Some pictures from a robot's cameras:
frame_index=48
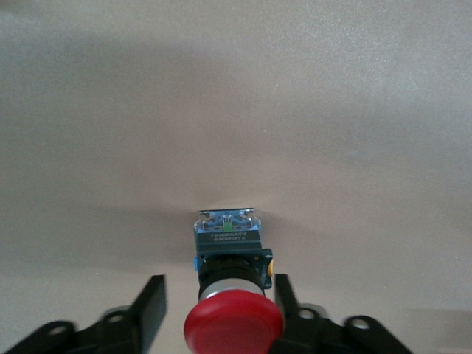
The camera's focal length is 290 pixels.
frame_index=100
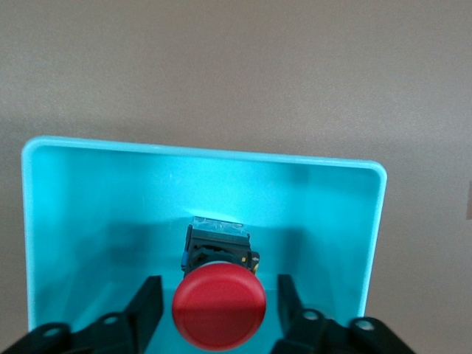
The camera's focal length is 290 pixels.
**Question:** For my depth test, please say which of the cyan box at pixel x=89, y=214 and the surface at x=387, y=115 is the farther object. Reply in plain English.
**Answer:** The surface at x=387, y=115, it's more distant.

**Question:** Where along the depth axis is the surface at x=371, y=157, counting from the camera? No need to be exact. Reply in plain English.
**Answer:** Roughly 19 cm from the viewpoint.

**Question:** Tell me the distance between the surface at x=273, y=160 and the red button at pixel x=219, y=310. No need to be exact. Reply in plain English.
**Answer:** About 6 cm.

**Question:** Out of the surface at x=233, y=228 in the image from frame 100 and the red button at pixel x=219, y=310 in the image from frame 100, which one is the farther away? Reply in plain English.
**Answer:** The surface at x=233, y=228 in the image from frame 100 is the farther one.

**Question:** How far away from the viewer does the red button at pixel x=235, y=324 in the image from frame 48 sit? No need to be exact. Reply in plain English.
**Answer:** I'd say 11 cm.

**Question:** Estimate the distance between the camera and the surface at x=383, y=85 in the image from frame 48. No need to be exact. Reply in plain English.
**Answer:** Roughly 15 cm from the viewpoint.

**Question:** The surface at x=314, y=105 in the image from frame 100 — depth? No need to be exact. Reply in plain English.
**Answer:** It's roughly 18 cm from the lens.

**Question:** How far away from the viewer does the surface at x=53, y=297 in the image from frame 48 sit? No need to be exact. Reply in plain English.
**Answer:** Looks like 19 cm.

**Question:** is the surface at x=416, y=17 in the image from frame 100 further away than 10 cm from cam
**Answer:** Yes

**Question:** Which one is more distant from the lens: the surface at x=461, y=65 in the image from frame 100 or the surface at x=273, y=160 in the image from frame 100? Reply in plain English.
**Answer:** That would be the surface at x=461, y=65 in the image from frame 100.

